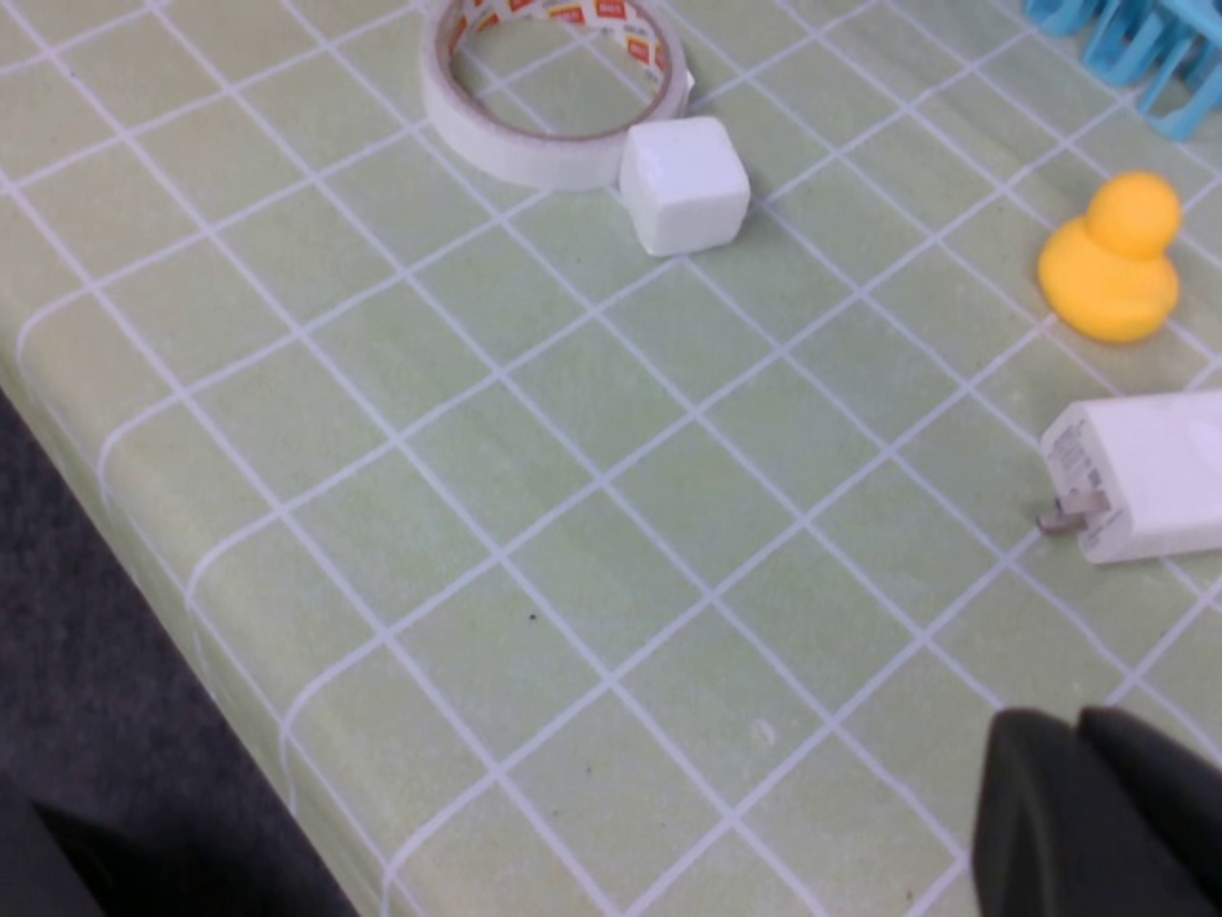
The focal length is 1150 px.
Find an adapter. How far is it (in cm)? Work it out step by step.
Pixel: (1135, 463)
Edge pixels: (1130, 398), (1130, 558)
Span in the image = 558 - 398 = 160 px
Actual span: about 5.0 cm
Distance = focal length * actual span / span in the image = 1150 * 5.0 / 160 = 35.9 cm
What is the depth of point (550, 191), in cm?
40.9
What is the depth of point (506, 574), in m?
0.34
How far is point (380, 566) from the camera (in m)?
0.33
